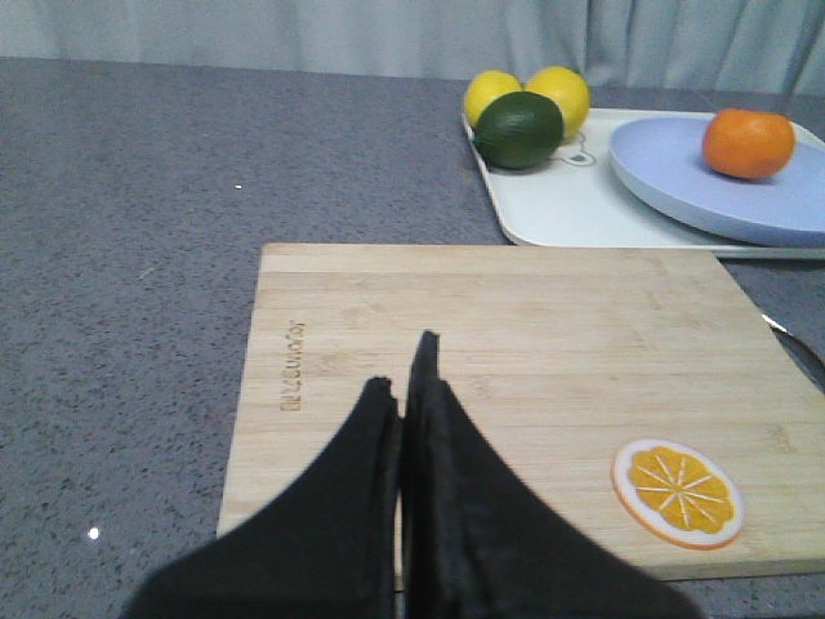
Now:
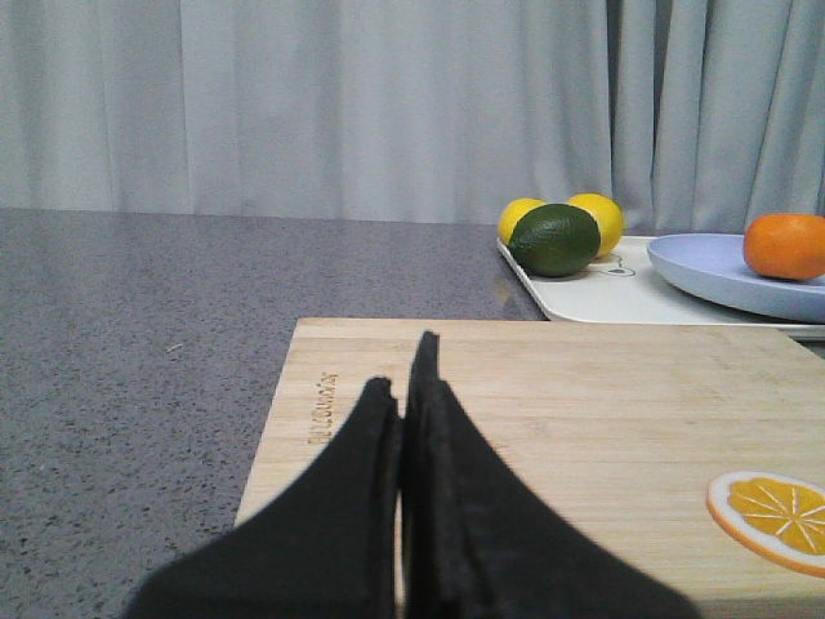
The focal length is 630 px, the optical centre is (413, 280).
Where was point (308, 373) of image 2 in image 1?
[277, 321]
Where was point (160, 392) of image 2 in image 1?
[140, 333]
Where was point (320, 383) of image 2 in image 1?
[288, 335]
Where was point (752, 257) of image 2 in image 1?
[710, 154]
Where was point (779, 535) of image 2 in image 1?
[661, 510]
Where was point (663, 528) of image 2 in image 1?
[571, 497]
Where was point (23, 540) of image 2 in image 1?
[45, 505]
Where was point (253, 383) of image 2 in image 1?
[226, 320]
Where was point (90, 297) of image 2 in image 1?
[51, 198]
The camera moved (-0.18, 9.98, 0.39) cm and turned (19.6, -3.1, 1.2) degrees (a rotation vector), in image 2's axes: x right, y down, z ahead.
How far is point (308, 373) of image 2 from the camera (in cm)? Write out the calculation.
Match in image 1: (277, 321)
Lens distortion: small
Corrected for the turn = (277, 321) rotated by (-19.6, 3.1, -1.2) degrees = (306, 553)
Shift in y = 553 - 373 = 180 px
Pixels from centre = 553 - 280 = 273 px
Depth = (focal length * move down - pixels from centre * move ahead) / shift = (630 * 9.98 - 273 * 0.39) / 180 = (6287.4 - 106.47) / 180 = 6180.93 / 180 = 34.3 cm
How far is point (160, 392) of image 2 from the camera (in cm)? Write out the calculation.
Match in image 1: (140, 333)
Lens distortion: small
Corrected for the turn = (140, 333) rotated by (-19.6, 3.1, -1.2) degrees = (160, 568)
Shift in y = 568 - 392 = 176 px
Pixels from centre = 568 - 280 = 288 px
Depth = (focal length * move down - pixels from centre * move ahead) / shift = (630 * 9.98 - 288 * 0.39) / 176 = (6287.4 - 112.32) / 176 = 6175.08 / 176 = 35.1 cm
